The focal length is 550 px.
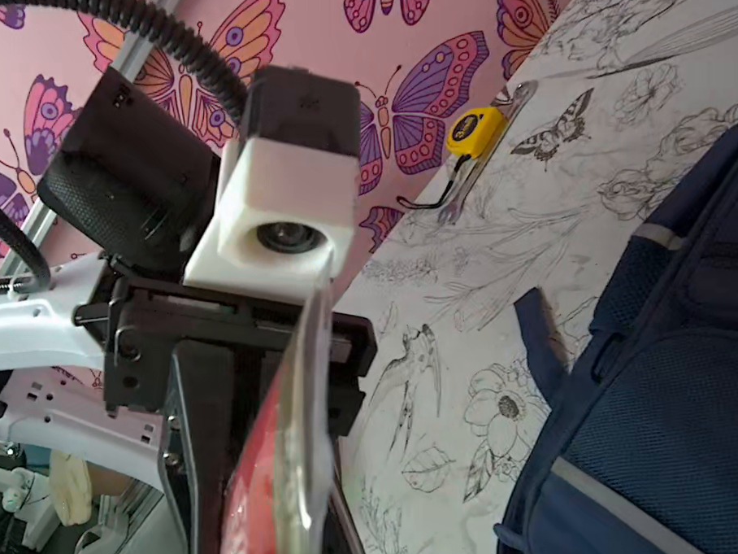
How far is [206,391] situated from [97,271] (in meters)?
0.171

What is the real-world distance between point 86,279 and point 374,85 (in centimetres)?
52.9

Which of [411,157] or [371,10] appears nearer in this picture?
[371,10]

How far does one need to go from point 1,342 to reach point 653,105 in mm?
563

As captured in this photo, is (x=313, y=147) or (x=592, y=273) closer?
(x=313, y=147)

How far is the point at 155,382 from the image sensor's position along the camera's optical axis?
19.3 cm

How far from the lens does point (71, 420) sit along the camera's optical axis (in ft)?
1.401

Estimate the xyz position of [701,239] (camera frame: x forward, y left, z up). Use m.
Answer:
(0.381, -0.193, 0.020)

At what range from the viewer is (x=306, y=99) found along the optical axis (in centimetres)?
14.3

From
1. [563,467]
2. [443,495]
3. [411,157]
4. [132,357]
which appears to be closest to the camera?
[132,357]

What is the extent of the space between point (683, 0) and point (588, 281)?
27.7 centimetres

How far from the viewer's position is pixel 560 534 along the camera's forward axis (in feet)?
1.025

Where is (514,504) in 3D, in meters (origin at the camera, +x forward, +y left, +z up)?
(0.370, -0.087, -0.136)

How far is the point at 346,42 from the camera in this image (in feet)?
2.344

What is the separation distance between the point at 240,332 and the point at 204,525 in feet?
0.233

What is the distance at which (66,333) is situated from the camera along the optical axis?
30.1 centimetres

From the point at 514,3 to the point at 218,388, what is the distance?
28.76 inches

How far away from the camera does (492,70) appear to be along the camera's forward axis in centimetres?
80.0

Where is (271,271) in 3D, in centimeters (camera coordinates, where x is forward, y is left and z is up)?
(16.4, 3.1, 0.2)

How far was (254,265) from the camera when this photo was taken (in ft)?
0.520

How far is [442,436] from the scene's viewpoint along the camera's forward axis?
0.522m

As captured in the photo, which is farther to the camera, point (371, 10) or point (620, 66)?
point (371, 10)

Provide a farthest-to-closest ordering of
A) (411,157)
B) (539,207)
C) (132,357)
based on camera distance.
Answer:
(411,157) > (539,207) > (132,357)
